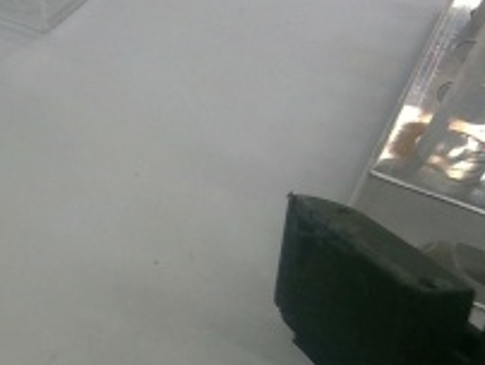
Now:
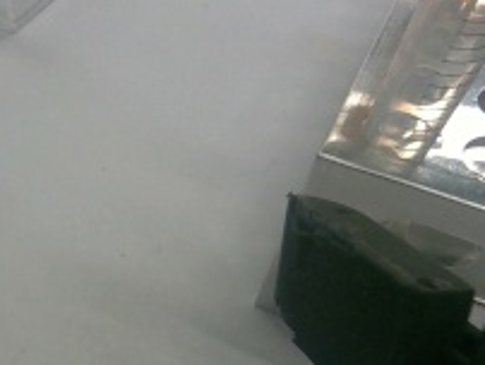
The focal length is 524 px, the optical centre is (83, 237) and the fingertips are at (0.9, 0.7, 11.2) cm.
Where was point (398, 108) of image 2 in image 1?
[453, 127]
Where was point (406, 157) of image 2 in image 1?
[457, 177]
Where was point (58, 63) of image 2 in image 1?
[90, 65]
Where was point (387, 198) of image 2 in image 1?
[437, 218]
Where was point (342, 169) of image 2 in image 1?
[393, 188]
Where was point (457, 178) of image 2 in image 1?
out of view
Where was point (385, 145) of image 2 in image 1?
[437, 164]
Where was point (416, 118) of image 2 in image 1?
[470, 138]
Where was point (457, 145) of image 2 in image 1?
out of view
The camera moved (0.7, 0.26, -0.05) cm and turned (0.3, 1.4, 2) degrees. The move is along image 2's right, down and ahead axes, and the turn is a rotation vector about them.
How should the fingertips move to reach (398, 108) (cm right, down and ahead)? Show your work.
In image 1: (453, 127)
Lens distortion: small
With the camera's turn undone = (453, 127) rotated by (-0.3, -1.4, -2) degrees = (430, 119)
Shift in x = 430 - 398 = 32 px
Pixels from centre = 430 - 83 = 347 px
Depth = (focal length · move right - pixels from centre · move ahead) / shift = (524 · 0.7 - 347 · (-0.05)) / 32 = (366.8 - (-17.35)) / 32 = 384.15 / 32 = 12.0 cm
Right of the camera = (x - centre x) · depth / focal length = (398 - 83) · 12.0 / 524 = 7.2 cm
Down from the camera = (y - centre y) · depth / focal length = (108 - 237) · 12.0 / 524 = -3.0 cm
From the fingertips = (right, down, depth) - fingertips = (7.2, -3.0, 12.0) - (0.9, 0.7, 11.2) = (6.3, -3.7, 0.8) cm
Would closing now pinch that exact spot? no
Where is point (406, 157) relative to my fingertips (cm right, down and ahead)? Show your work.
In image 1: (457, 177)
Lens distortion: small
With the camera's turn undone = (457, 177) rotated by (-0.3, -1.4, -2) degrees = (436, 168)
Shift in x = 436 - 406 = 30 px
Pixels from centre = 436 - 83 = 353 px
Depth = (focal length · move right - pixels from centre · move ahead) / shift = (524 · 0.7 - 353 · (-0.05)) / 30 = (366.8 - (-17.65)) / 30 = 384.45 / 30 = 12.8 cm
Right of the camera = (x - centre x) · depth / focal length = (406 - 83) · 12.8 / 524 = 7.9 cm
Down from the camera = (y - centre y) · depth / focal length = (157 - 237) · 12.8 / 524 = -2.0 cm
From the fingertips = (right, down, depth) - fingertips = (7.9, -2.0, 12.8) - (0.9, 0.7, 11.2) = (7.0, -2.7, 1.6) cm
Would closing now pinch that exact spot? no
